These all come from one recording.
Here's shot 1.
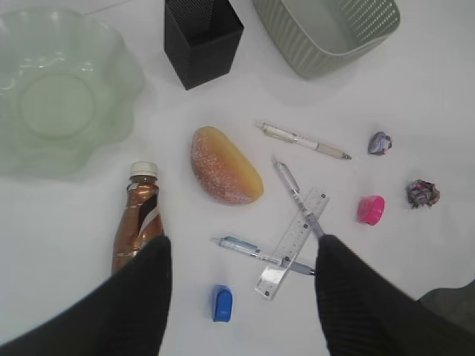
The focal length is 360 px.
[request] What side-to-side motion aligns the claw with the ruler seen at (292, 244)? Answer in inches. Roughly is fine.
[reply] right by 3
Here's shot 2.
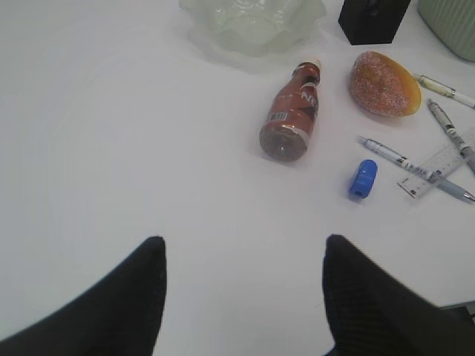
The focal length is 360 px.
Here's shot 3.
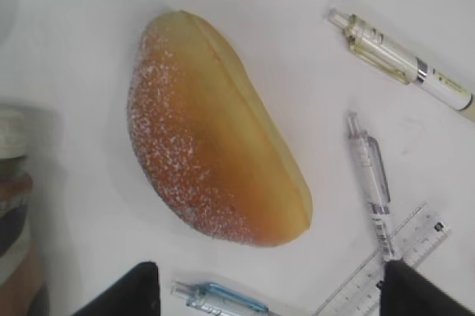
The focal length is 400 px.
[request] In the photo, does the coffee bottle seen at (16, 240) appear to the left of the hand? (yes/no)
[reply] Yes.
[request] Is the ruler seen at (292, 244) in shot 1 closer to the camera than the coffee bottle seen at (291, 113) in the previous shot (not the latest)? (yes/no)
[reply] No.
